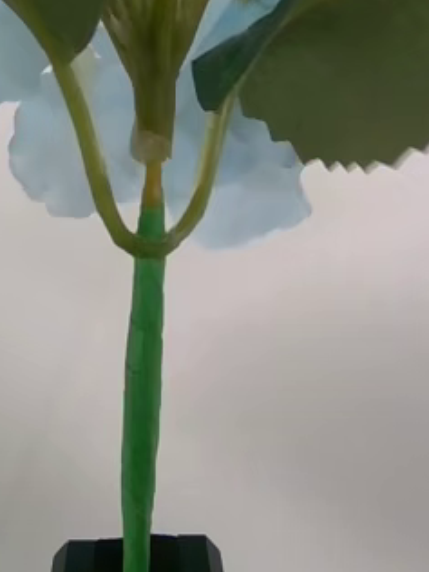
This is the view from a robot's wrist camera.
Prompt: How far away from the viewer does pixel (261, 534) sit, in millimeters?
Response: 267

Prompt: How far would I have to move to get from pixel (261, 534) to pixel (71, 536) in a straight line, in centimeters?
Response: 8.2

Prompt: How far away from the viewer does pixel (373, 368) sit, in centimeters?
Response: 25.5

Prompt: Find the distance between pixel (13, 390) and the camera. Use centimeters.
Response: 31.6

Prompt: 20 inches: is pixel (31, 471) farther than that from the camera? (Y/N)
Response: N

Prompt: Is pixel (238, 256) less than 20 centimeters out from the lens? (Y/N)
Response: N

